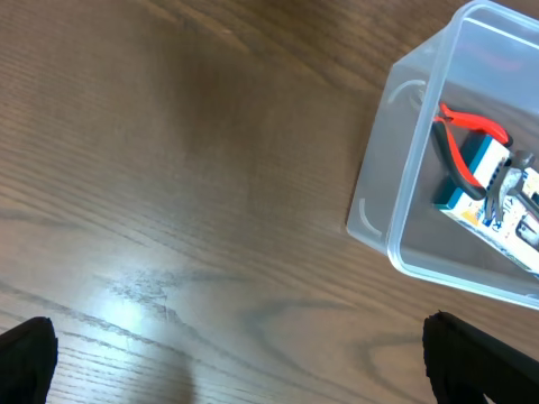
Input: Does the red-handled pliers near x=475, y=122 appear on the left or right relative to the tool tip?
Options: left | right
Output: right
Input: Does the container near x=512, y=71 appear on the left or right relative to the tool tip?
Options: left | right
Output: right
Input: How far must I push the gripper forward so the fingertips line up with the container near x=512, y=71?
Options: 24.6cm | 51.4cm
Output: 24.6cm
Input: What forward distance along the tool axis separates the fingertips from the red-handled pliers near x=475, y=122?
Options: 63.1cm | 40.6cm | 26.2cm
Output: 26.2cm
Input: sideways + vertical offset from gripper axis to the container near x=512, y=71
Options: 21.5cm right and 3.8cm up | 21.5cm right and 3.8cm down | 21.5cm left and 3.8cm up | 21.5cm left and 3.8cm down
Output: 21.5cm right and 3.8cm up
